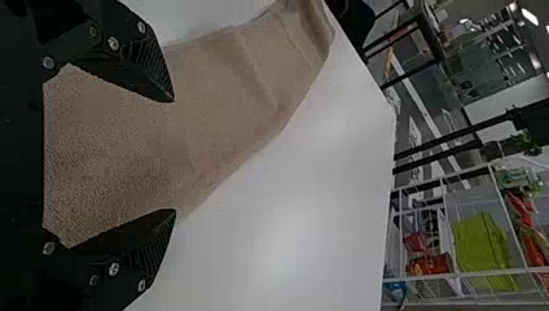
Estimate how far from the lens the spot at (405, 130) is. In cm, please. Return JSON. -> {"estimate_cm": 409.9}
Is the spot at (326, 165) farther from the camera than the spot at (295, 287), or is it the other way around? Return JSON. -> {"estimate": "spot at (326, 165)"}
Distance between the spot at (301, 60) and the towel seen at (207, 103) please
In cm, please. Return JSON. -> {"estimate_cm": 31.2}
